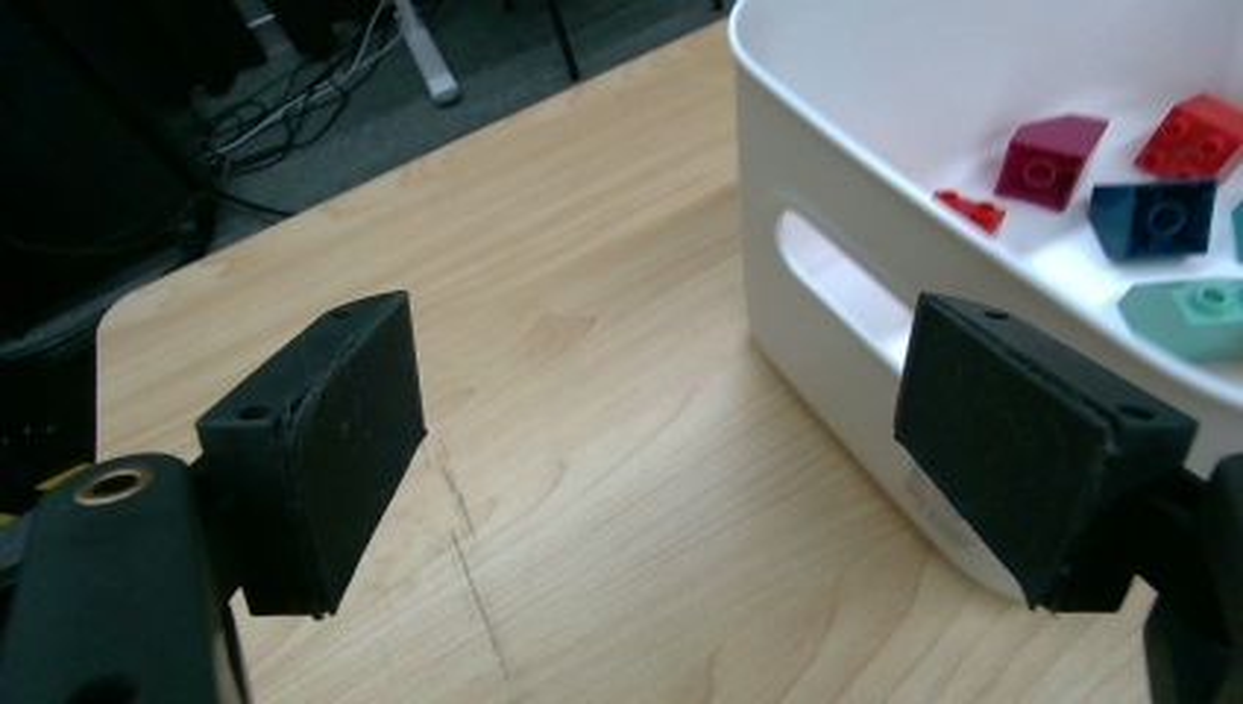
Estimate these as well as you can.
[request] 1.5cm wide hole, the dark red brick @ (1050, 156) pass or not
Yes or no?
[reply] No.
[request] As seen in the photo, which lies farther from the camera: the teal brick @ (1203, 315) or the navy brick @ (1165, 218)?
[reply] The navy brick.
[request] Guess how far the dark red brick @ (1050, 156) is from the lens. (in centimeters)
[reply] 28.2cm.
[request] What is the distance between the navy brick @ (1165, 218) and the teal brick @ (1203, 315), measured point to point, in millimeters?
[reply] 60mm.
